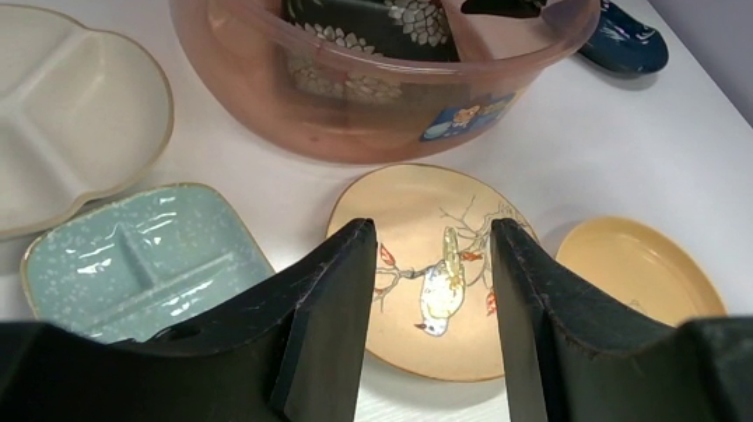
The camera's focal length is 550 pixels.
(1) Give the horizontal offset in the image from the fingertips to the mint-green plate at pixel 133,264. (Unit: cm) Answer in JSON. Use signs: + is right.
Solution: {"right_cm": -21.1}
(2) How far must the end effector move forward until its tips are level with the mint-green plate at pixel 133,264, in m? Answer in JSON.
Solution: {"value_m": 0.101}
